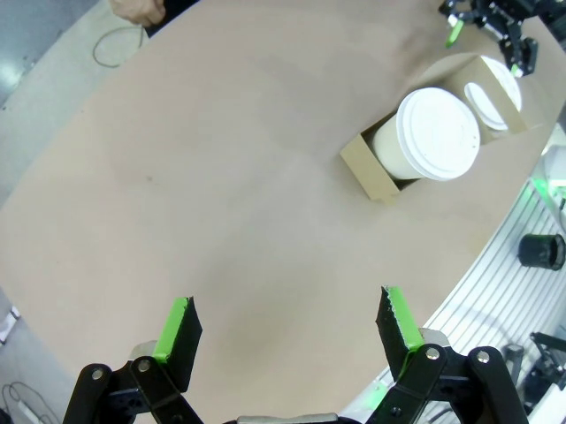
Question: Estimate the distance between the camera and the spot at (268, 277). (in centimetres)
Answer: 42.5

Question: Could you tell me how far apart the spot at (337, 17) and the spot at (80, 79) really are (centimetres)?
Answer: 141.9

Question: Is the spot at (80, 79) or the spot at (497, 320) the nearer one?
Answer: spot at (497, 320)

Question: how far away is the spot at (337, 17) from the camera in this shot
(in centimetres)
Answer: 43.9

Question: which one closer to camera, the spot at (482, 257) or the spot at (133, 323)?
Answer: spot at (133, 323)

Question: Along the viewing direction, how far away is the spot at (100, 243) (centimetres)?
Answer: 40.3

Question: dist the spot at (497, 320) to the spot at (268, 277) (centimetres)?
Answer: 58.4

